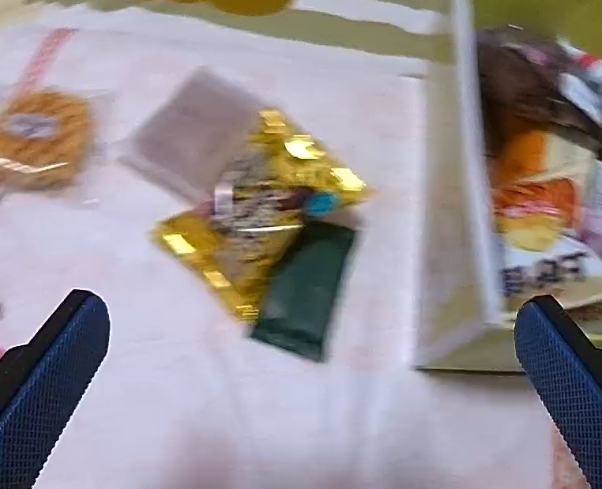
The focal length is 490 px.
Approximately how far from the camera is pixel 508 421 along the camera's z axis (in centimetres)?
30.9

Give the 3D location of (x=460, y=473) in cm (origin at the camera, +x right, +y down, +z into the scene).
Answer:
(10.4, 15.9, 29.2)

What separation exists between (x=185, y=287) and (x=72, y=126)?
0.508 feet

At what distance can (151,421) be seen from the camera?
0.934 feet

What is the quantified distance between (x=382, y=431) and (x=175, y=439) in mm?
131

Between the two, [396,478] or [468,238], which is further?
[396,478]

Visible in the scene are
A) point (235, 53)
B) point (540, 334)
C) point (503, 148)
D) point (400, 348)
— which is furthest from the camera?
point (235, 53)

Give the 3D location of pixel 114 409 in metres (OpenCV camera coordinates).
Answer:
(-0.118, 0.110, 0.284)

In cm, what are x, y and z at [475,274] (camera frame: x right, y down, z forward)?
(8.3, 1.6, 22.3)

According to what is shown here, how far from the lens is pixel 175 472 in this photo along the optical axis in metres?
0.27

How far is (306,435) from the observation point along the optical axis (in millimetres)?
293

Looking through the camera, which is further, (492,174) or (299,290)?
(492,174)

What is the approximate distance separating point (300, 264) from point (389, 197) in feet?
0.31

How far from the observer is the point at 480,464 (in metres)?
0.29

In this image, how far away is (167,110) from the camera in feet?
1.13

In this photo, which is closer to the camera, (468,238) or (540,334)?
(540,334)

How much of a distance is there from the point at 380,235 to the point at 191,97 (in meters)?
0.18

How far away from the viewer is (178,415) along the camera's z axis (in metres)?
0.29

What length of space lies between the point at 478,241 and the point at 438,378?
13.5cm

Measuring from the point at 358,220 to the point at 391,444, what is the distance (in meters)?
0.16

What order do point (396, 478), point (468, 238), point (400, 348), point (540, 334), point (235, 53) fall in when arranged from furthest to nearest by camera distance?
point (235, 53), point (400, 348), point (396, 478), point (468, 238), point (540, 334)

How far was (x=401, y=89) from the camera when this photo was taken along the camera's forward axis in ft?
1.38

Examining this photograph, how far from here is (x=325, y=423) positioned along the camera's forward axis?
0.30m
